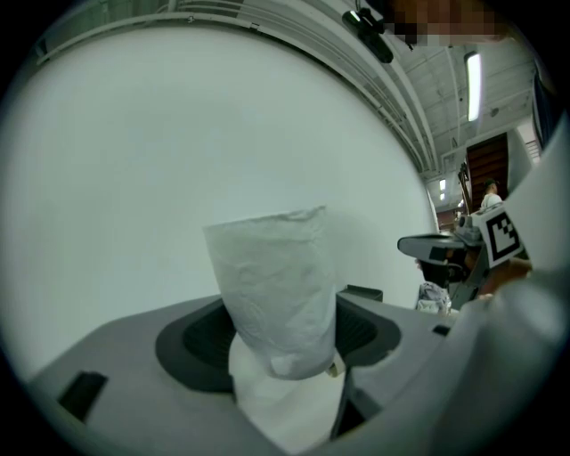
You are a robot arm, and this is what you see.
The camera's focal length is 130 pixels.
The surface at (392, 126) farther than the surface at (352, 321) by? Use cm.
110.3 centimeters
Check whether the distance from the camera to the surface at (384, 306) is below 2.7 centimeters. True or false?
False
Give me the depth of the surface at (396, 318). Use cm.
5.3 centimeters
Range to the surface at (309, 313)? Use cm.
7.6 centimeters
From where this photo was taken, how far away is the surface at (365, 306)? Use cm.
7.5 centimeters
